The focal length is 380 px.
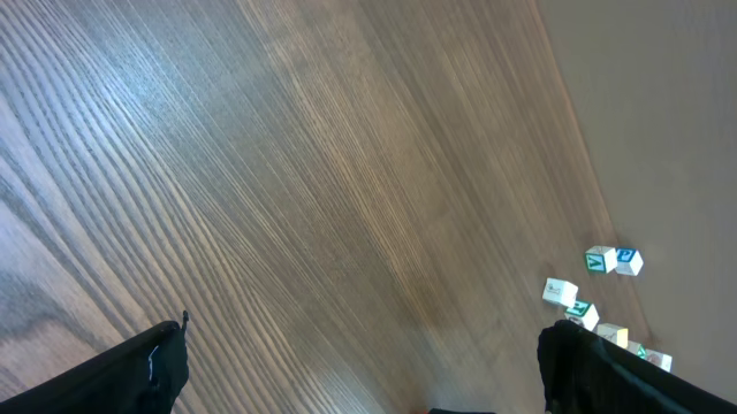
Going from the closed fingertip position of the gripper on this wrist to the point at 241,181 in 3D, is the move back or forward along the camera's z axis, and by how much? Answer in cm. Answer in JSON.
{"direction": "forward", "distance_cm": 21.4}

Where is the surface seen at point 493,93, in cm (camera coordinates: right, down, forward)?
(15.3, -14.1, 45.9)

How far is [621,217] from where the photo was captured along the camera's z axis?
22.99 inches

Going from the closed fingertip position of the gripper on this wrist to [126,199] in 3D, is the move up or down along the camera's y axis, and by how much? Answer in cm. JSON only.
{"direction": "up", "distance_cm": 4.0}

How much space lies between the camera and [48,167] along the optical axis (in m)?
0.247

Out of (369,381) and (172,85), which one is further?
(369,381)

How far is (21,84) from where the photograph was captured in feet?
0.787

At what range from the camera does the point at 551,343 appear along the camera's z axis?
9.3 centimetres

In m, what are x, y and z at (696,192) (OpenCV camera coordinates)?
(0.428, -0.020, 0.483)

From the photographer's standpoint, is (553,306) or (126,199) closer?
(126,199)

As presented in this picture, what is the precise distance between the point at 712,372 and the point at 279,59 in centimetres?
82.0

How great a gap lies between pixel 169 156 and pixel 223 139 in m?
0.042

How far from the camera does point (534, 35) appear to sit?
498 mm

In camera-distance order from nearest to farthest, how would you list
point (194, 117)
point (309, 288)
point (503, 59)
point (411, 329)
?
point (194, 117), point (309, 288), point (411, 329), point (503, 59)

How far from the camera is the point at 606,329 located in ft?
1.872

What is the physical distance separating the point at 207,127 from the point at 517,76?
0.384 meters

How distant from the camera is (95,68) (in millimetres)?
259

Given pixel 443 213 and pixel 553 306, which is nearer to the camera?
pixel 443 213

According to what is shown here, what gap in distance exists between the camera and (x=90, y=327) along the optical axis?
260 mm

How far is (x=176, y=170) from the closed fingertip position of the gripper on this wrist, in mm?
248

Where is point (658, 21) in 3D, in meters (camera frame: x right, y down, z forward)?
(0.325, -0.210, 0.416)

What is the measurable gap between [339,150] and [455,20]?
8.61 inches

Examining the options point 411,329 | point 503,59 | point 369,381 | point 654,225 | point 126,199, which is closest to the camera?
point 126,199

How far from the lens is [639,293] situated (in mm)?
637

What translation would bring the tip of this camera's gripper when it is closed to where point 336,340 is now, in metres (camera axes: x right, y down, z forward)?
(-0.030, 0.093, 0.259)

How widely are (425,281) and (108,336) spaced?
0.939 ft
